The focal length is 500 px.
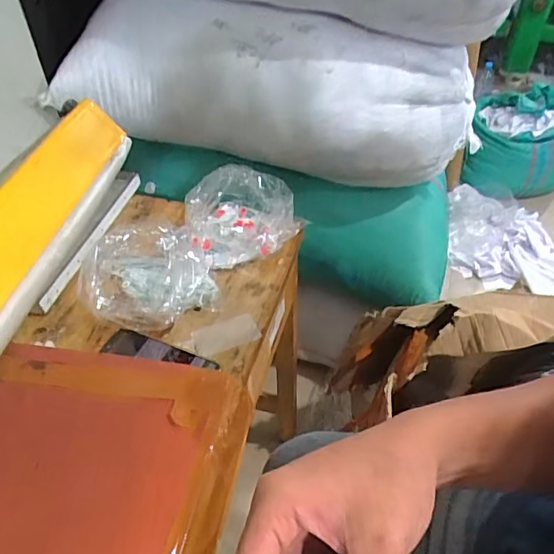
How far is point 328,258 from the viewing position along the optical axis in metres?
1.199

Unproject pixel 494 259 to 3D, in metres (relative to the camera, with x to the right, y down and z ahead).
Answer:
(0.761, -0.060, 1.746)

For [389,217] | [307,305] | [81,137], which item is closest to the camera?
[81,137]

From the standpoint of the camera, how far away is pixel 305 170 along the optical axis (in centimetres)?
105.7

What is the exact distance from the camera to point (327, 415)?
1415 millimetres

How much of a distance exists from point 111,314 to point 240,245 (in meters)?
0.220

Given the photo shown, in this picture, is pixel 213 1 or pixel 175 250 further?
pixel 213 1

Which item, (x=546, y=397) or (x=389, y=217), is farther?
(x=389, y=217)

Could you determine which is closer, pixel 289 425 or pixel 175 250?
pixel 175 250

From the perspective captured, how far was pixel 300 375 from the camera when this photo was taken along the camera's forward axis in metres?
1.488

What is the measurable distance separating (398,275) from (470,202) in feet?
2.653

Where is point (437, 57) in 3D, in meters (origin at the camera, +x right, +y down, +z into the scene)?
(0.320, -0.438, 0.992)

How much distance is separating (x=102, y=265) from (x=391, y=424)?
2.007ft

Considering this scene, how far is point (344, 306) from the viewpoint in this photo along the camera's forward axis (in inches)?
53.26

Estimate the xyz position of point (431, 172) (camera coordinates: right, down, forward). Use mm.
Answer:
(335, -227, 1084)

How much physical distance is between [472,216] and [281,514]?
1.799 metres

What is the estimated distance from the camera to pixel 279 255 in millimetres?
838

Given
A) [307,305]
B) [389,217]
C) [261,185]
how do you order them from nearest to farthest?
[261,185]
[389,217]
[307,305]

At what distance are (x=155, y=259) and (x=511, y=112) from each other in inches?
62.87

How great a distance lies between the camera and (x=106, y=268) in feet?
2.617

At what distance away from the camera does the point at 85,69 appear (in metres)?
1.038

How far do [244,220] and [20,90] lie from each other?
561 millimetres

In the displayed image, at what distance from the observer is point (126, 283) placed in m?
0.781
